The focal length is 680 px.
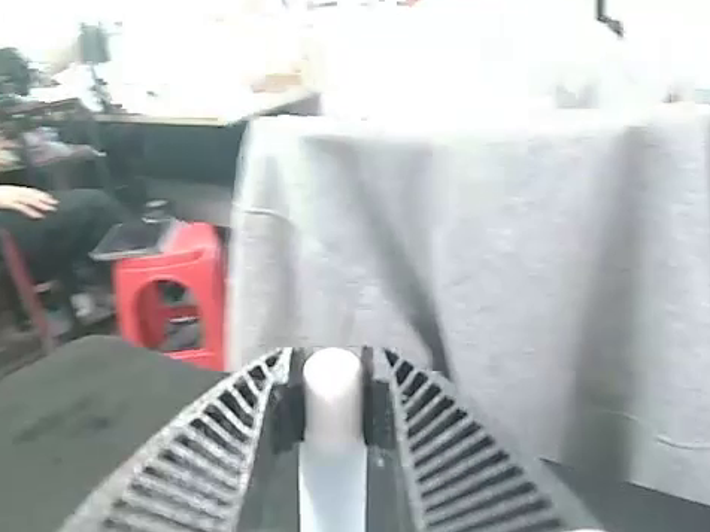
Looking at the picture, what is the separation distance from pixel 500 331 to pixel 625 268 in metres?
0.11

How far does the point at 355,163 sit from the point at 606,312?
0.859 ft

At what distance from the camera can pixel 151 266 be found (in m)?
1.73

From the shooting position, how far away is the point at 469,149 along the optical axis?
0.58 meters

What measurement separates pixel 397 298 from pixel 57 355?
0.40 m

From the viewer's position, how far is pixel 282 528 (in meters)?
0.49

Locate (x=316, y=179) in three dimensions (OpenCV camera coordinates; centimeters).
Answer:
(-3.7, -8.4, 65.1)

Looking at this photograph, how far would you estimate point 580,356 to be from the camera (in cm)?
53.7

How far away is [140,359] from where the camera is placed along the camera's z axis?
2.361ft

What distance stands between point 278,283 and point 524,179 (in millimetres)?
242

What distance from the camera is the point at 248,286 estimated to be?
2.104ft

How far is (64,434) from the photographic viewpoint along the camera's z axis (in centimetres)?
62.2

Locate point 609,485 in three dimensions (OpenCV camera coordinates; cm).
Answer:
(18.4, 15.9, 49.1)

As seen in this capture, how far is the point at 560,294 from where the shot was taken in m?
0.54

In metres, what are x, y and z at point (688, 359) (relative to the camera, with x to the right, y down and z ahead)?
(0.257, 0.072, 0.518)

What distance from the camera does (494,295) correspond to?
545 mm

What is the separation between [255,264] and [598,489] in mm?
349
